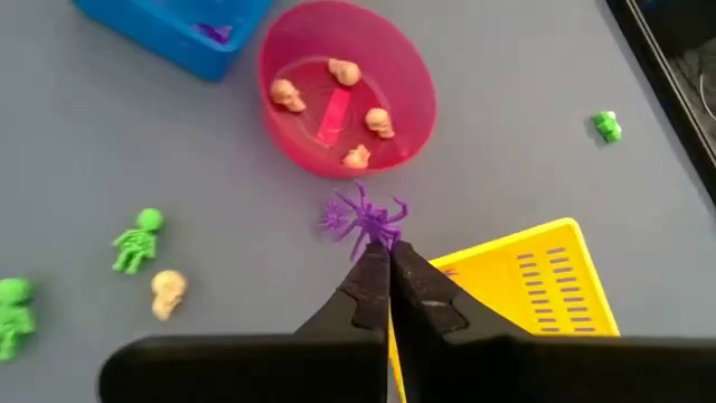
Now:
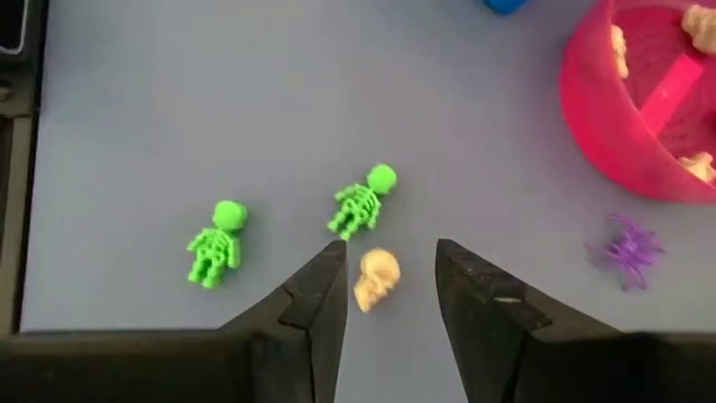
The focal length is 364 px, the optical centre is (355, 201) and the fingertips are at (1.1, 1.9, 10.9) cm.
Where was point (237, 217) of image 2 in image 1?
[19, 290]
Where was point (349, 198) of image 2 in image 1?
[125, 242]
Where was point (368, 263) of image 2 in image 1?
[156, 284]
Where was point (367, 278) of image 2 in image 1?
[159, 295]
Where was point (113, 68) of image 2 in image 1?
out of view
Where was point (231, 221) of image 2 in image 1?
[12, 295]
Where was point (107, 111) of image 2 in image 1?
out of view
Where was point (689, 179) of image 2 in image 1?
[348, 170]
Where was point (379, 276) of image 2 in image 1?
[167, 290]
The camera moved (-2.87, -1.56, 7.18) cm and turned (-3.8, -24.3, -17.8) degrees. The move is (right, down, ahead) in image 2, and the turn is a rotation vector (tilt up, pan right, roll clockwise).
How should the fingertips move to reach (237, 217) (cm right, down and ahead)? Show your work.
Match in image 1: (19, 290)
Lens distortion: small
Corrected for the turn = (19, 290) rotated by (3.8, 24.3, 17.8) degrees = (229, 186)
Disparity in y = 186 - 217 = -31 px
Pixels from centre = 186 - 201 = -15 px
Depth = (focal length × move down - pixels from centre × move ahead) / disparity = (364 × (-1.56) - (-15) × 7.18) / (-31) = (-567.84 - (-107.7)) / (-31) = -460.14 / (-31) = 14.8 cm
Right of the camera = (x - centre x) × depth / focal length = (237 - 355) × 14.8 / 364 = -4.8 cm
Down from the camera = (y - centre y) × depth / focal length = (217 - 201) × 14.8 / 364 = 0.7 cm
Offset = (right, down, depth) - fingertips = (-4.8, 0.7, 14.8) - (1.1, 1.9, 10.9) = (-5.9, -1.2, 3.9) cm
Between the fingers? no
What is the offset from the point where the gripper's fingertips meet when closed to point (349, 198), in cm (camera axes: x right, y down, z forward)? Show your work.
Match in image 1: (125, 242)
Lens distortion: small
Corrected for the turn = (125, 242) rotated by (3.8, 24.3, 17.8) degrees = (304, 174)
Disparity in x = 304 - 349 = -45 px
Pixels from centre = 304 - 355 = -51 px
Depth = (focal length × move right - pixels from centre × move ahead) / disparity = (364 × (-2.87) - (-51) × 7.18) / (-45) = (-1044.68 - (-366.18)) / (-45) = -678.5 / (-45) = 15.1 cm
Right of the camera = (x - centre x) × depth / focal length = (349 - 355) × 15.1 / 364 = -0.2 cm
Down from the camera = (y - centre y) × depth / focal length = (198 - 201) × 15.1 / 364 = -0.1 cm
Offset = (right, down, depth) - fingertips = (-0.2, -0.1, 15.1) - (1.1, 1.9, 10.9) = (-1.3, -2.0, 4.2) cm
Between the fingers? no
